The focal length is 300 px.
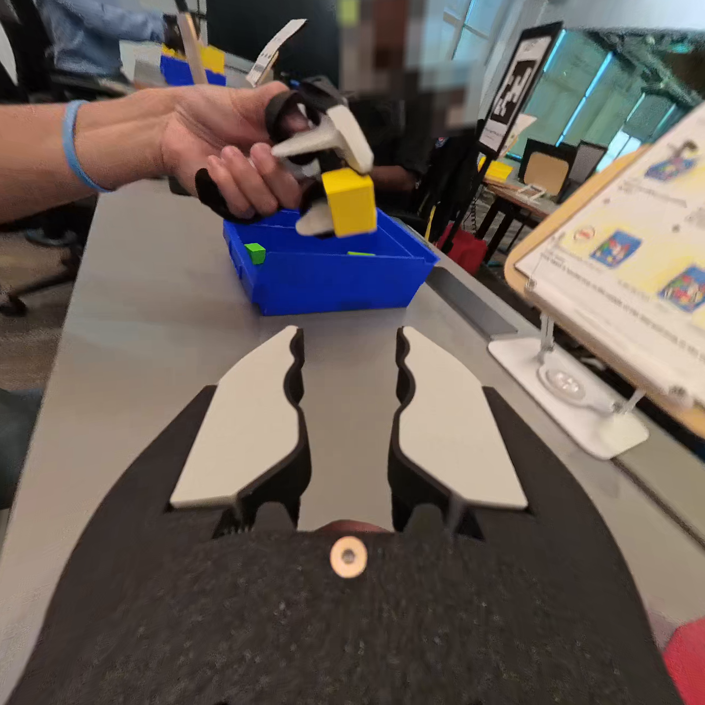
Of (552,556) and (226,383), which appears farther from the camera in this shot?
(226,383)

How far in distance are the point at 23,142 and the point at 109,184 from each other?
0.182ft

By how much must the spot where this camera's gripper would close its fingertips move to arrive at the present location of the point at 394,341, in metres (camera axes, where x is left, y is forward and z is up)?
(-0.066, 0.311, 0.007)

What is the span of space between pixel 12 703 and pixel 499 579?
6.9cm

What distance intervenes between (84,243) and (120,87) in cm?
68.1

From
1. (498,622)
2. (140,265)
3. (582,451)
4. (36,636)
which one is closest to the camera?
(498,622)

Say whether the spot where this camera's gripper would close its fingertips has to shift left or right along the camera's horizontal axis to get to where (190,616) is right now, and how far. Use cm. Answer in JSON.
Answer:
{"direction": "left", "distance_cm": 2.3}

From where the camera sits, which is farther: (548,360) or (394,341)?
(548,360)

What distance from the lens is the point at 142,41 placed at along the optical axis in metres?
1.43

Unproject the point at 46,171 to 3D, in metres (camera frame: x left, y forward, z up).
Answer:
(0.250, 0.242, 0.148)

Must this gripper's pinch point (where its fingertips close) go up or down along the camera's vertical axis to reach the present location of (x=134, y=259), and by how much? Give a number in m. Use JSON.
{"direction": "up", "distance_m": 0.126}

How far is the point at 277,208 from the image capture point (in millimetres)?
258

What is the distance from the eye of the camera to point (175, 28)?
139.0cm

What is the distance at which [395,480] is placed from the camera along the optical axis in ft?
0.25

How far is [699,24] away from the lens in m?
3.23

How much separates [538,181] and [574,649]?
3.13 metres

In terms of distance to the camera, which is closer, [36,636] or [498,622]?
[498,622]

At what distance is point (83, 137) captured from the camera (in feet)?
0.78

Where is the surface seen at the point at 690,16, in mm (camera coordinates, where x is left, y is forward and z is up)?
(-3730, 3264, 3710)

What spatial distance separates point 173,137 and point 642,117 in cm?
781.8

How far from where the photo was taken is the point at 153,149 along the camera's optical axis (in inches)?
9.55

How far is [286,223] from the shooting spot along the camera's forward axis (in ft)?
1.76

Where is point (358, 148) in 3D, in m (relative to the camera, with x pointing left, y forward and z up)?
(-0.004, 0.186, 0.128)

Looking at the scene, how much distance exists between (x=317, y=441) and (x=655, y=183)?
50.9 centimetres

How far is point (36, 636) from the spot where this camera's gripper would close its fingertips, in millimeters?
238

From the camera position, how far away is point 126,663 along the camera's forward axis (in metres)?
0.04

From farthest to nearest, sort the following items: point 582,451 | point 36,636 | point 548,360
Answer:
point 548,360 → point 582,451 → point 36,636
